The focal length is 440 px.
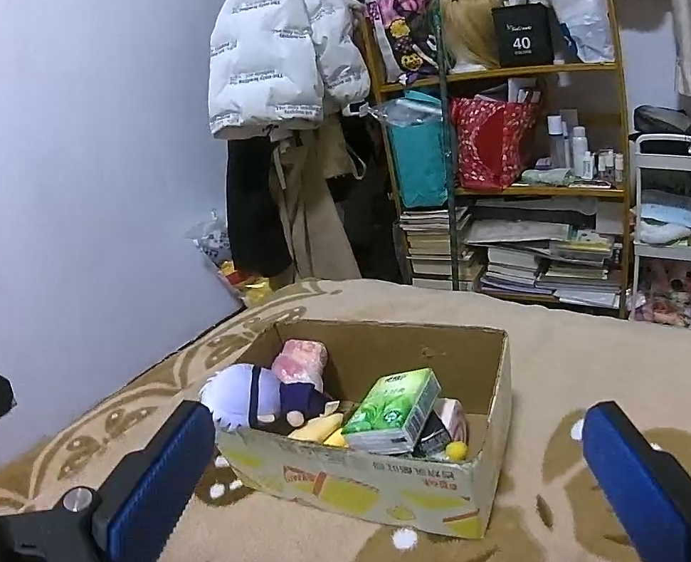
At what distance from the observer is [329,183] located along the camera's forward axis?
52.67 inches

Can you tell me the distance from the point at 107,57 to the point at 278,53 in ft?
1.992

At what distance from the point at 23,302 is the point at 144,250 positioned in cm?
43.9

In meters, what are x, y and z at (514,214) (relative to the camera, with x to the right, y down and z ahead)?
(0.477, -0.190, 1.176)

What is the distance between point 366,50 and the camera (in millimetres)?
1115

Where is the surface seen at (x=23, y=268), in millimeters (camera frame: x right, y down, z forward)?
(-936, -32, 1016)

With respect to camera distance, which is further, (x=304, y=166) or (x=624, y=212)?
(x=304, y=166)

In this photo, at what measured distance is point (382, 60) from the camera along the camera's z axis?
44.41 inches

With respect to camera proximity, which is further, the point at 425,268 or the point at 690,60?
the point at 425,268

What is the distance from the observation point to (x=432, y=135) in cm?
109.6

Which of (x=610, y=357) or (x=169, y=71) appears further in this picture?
(x=169, y=71)

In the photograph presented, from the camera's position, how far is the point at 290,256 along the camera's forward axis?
1.386 meters

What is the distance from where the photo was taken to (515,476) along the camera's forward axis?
13.16 inches

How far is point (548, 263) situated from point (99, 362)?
140.6 centimetres

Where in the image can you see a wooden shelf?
(615, 133)

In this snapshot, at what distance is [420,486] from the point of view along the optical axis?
0.272 m

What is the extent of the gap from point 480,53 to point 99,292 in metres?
1.300

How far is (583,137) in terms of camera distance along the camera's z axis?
1.011 metres
